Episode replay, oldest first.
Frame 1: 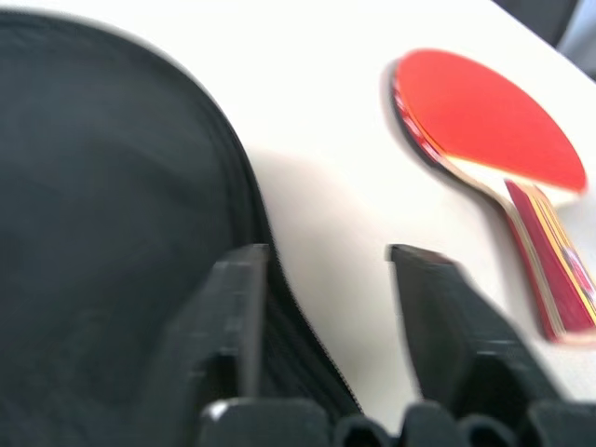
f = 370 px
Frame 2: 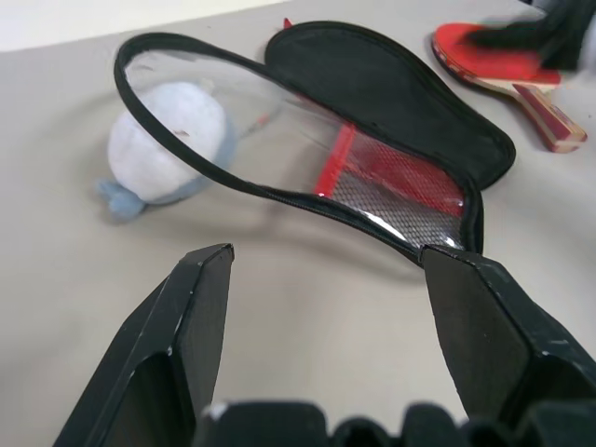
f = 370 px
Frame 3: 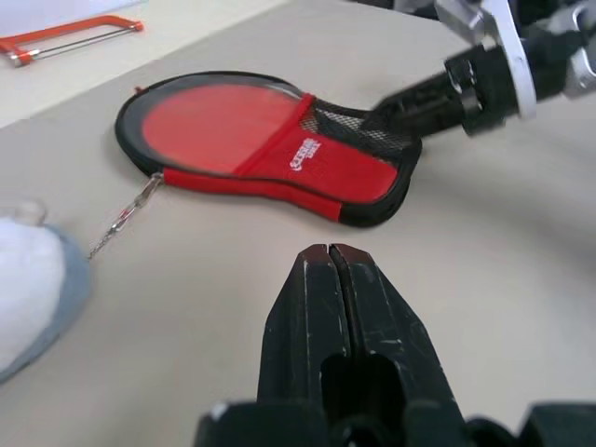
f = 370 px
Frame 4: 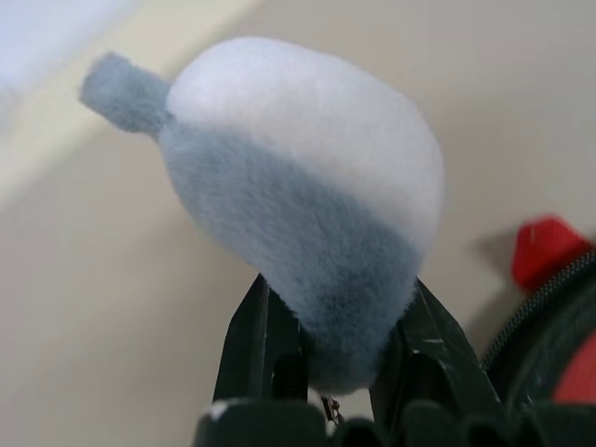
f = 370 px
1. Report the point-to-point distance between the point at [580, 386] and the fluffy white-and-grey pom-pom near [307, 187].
10.2 centimeters
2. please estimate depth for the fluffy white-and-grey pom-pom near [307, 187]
6.0 centimeters
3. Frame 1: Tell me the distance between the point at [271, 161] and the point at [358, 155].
5.3 centimeters
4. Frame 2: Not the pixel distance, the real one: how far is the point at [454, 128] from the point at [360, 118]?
8.9 centimeters
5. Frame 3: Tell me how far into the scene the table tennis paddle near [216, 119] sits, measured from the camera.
33.8 centimeters
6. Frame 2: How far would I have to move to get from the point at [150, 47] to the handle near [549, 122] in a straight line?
35.6 centimeters
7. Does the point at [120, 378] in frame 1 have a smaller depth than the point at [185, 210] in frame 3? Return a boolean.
true
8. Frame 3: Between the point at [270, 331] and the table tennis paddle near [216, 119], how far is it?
30.2 centimeters
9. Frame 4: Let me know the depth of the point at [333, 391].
6.7 centimeters
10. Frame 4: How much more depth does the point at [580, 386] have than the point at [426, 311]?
3.5 centimeters
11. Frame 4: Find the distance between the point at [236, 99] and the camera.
6.4 centimeters
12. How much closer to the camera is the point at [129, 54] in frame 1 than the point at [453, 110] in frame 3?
6.5 centimeters
